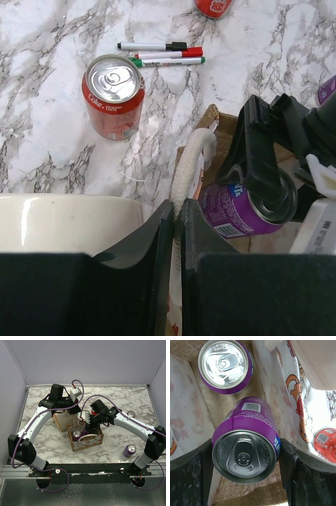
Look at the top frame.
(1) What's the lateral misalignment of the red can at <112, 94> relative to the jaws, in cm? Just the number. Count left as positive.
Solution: 7.1
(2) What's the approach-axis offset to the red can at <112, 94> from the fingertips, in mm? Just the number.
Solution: 152
